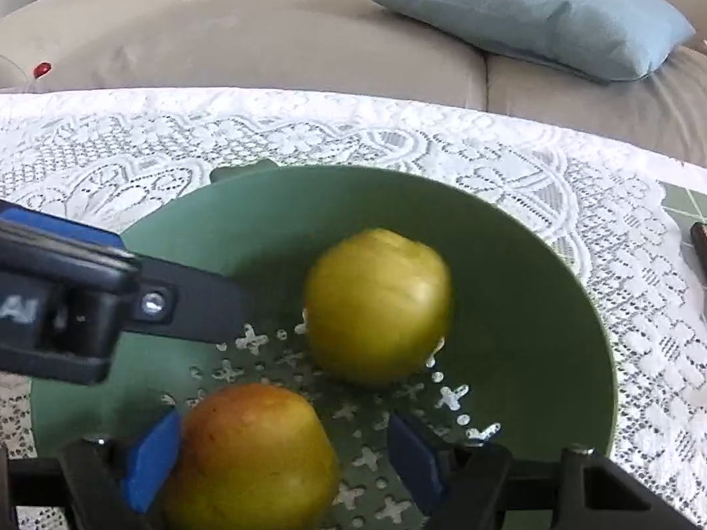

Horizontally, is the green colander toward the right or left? right
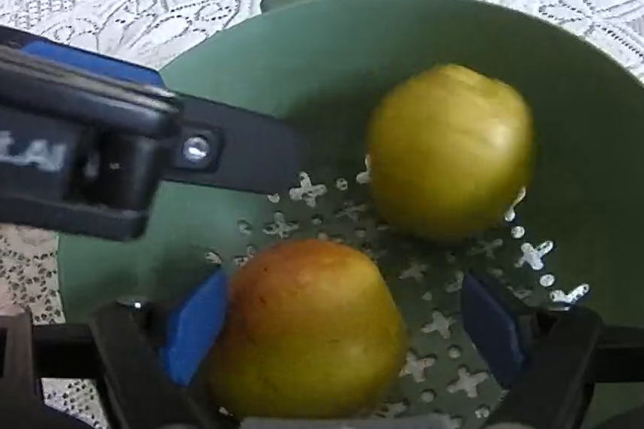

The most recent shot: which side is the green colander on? right
